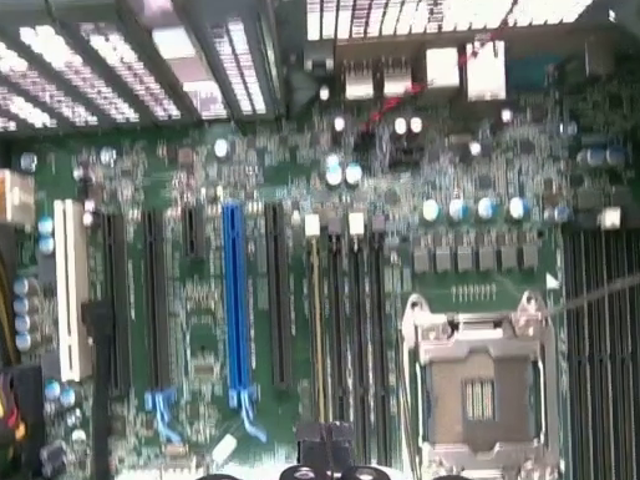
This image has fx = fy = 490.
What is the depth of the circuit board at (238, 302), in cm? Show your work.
Physical span ~ 26.7 cm
Edges: (37, 311), (567, 289)
Span in pixels = sqrt((567 - 37)**2 + (311 - 289)**2) = 530 px
Distance from the camera = focal length * physical span / span in pixels = 490 * 26.7 / 530 = 24.7 cm
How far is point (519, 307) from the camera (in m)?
0.239
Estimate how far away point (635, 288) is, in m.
0.236
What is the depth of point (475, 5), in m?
0.189
